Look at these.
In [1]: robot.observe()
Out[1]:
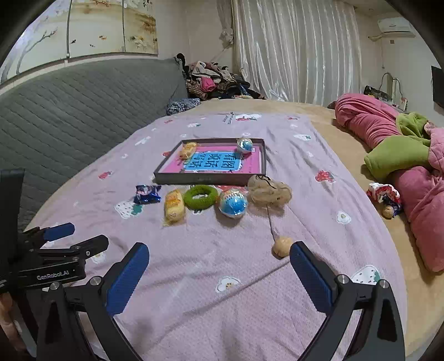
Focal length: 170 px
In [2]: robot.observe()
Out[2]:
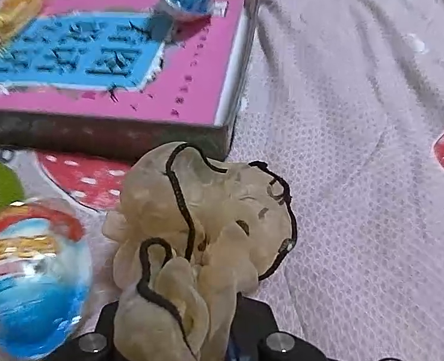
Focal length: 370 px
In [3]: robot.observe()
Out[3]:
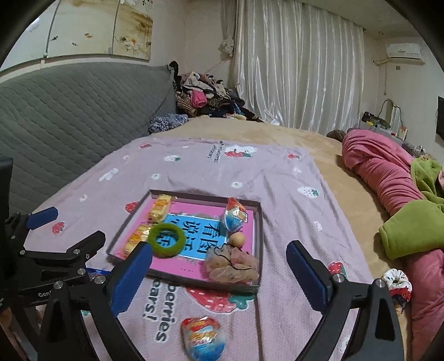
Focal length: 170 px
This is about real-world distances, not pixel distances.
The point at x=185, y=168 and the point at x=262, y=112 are 203.4 centimeters apart.
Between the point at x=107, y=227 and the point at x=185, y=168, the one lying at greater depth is the point at x=185, y=168.
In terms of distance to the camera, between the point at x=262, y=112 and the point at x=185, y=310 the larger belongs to the point at x=262, y=112.
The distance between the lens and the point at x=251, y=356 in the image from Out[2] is 7.6 centimeters.
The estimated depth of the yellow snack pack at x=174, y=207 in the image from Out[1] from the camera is 32.9 centimeters.
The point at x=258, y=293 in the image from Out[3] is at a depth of 25.3 centimeters.
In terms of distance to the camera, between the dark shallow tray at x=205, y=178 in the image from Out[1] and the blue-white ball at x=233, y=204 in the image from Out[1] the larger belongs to the dark shallow tray.
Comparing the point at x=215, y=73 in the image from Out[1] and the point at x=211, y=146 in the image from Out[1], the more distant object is the point at x=215, y=73 in the image from Out[1].
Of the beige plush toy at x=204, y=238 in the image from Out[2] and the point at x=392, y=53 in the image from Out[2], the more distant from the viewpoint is the point at x=392, y=53 in the image from Out[2].
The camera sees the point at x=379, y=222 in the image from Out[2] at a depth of 18.5 centimeters.
